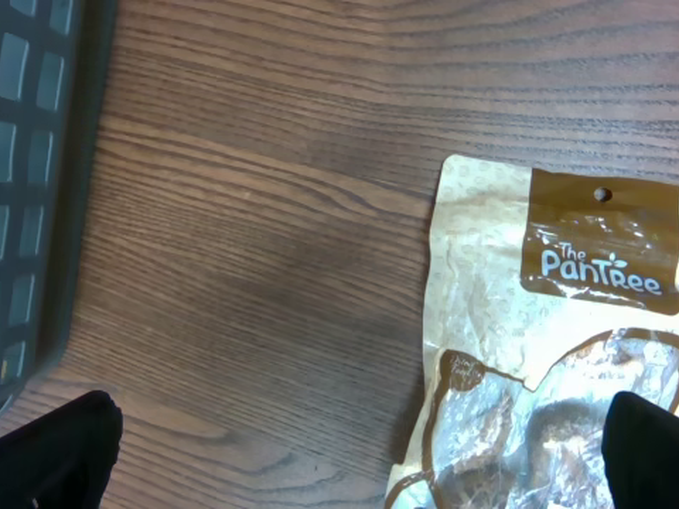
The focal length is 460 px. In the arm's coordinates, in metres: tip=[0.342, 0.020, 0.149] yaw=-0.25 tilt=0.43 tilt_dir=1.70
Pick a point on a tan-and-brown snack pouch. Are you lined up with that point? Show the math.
Tan-and-brown snack pouch: pixel (599, 270)
Spot straight below the gripper: (400, 302)
Gap right in the image ≈ 0.093 m
Gap up in the image ≈ 0.022 m
Image right, in the arm's axes = (cos(yaw), sin(yaw)) = (cos(-0.25), sin(-0.25)) = (0.969, -0.247)
Image up, in the arm's axes = (-sin(yaw), cos(yaw)) = (0.247, 0.969)
Move = gap right · image right + gap up · image up = 0.093 · (0.969, -0.247) + 0.022 · (0.247, 0.969) = (0.096, -0.002) m
New position = tip + move = (0.342, 0.020) + (0.096, -0.002) = (0.438, 0.018) m
Length of the move = √(0.096² + (-0.002)²) = 0.096 m
Lined up (within 0.02 m)? 0.096 ≥ 0.02, so no
